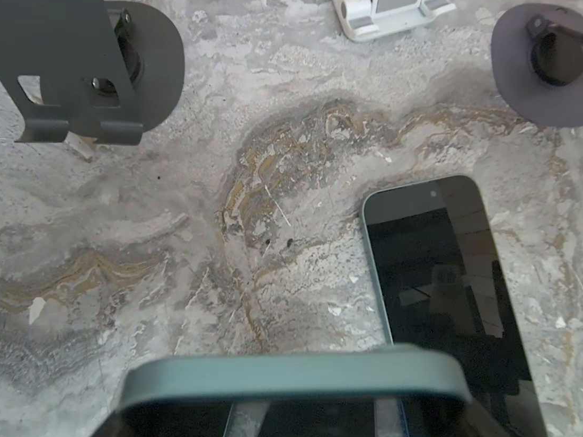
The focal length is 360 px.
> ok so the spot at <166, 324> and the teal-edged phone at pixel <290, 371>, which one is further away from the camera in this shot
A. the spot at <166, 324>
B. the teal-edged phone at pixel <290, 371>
A
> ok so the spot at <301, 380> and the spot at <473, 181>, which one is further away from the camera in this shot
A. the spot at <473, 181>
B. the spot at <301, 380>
A
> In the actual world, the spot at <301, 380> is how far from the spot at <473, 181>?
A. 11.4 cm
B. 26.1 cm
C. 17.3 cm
C
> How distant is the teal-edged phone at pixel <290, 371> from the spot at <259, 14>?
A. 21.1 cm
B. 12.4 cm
A
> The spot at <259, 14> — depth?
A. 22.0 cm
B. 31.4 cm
A
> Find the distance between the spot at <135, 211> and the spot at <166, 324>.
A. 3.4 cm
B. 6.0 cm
B
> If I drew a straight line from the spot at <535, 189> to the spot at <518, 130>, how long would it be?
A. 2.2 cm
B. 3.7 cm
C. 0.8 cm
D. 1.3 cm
B
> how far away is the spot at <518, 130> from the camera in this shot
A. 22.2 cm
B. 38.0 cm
A
